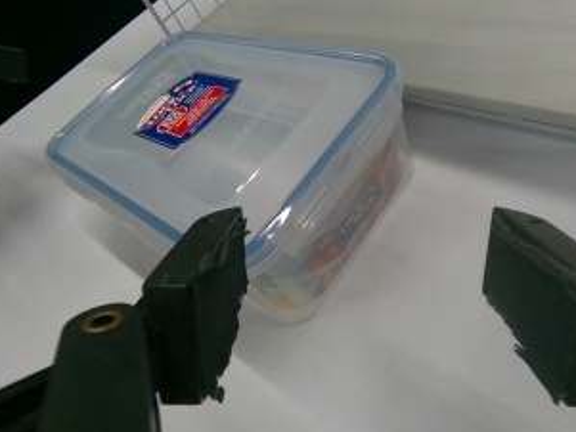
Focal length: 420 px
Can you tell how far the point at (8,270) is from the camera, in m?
0.328 m.
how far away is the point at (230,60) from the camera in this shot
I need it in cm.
23.2 cm.
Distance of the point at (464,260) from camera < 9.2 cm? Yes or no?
No.
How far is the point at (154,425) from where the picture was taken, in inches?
2.0 in.
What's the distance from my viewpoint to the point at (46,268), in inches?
12.3 in.
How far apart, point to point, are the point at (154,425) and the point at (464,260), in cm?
16.7 cm.
